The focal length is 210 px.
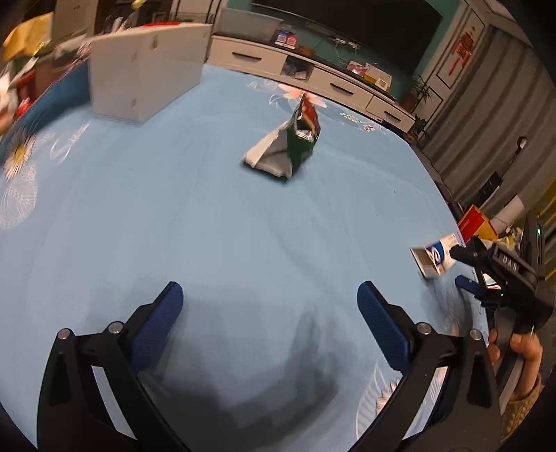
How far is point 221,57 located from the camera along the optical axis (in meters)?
1.245

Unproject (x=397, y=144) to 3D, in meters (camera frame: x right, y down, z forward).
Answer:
(0.314, -0.196, 0.431)

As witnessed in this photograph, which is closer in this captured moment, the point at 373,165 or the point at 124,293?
the point at 124,293

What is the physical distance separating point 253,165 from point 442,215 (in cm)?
36.9

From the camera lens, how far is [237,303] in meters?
0.130

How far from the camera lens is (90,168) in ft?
0.484

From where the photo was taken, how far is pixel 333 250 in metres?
0.179

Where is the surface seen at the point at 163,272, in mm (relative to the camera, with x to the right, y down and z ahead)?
(-69, 32, 125)

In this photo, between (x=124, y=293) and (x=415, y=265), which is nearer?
(x=124, y=293)

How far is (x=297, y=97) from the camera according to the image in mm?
377

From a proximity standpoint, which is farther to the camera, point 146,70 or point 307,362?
point 146,70

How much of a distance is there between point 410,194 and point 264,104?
284mm

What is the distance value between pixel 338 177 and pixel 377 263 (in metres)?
0.114

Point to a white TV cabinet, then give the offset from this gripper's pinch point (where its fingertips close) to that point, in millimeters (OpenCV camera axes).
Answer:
(313, 80), offset (358, -1197, 1296)

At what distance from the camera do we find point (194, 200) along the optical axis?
165 mm

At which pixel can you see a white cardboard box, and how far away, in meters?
(142, 77), 0.164 meters

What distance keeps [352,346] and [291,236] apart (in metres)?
0.102

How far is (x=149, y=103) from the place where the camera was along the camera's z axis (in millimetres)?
203

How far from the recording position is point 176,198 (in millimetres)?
160
